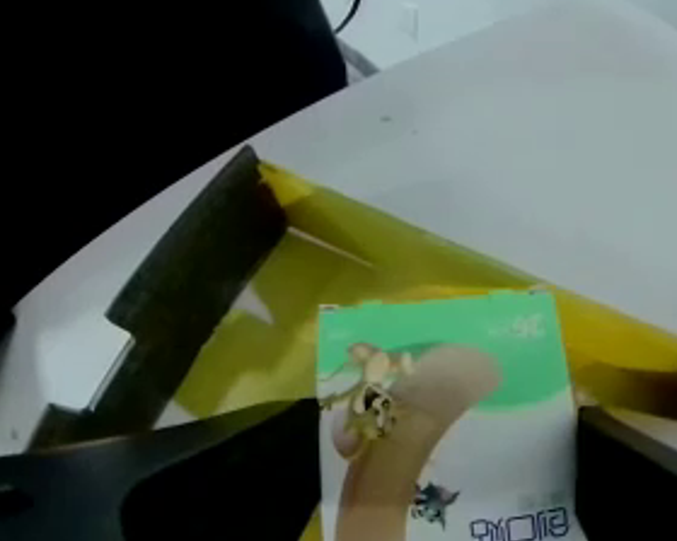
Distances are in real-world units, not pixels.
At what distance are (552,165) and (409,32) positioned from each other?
0.95m

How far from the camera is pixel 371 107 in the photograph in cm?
22.4

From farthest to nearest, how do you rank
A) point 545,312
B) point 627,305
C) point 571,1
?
point 571,1 > point 627,305 > point 545,312

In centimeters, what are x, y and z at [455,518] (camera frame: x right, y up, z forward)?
(2.6, -6.4, 8.2)

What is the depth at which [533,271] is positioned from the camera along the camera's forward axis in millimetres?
163

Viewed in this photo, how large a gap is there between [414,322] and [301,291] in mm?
86

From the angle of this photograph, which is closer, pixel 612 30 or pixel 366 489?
pixel 366 489

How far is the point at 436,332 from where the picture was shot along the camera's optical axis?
95 millimetres

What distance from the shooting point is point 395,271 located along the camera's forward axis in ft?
0.54

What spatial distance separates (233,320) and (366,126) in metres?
0.14

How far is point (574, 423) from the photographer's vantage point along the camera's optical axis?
0.07 meters

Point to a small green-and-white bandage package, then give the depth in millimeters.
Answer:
(446, 450), 87 millimeters

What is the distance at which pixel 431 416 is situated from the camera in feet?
0.30

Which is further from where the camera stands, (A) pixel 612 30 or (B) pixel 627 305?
(A) pixel 612 30

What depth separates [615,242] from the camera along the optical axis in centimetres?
16.0

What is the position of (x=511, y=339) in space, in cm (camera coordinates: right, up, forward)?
(4.4, -1.9, 8.8)

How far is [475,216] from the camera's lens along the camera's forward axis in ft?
0.60

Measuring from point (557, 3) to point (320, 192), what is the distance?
337 mm

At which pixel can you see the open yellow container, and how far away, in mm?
(409, 269), 158 mm
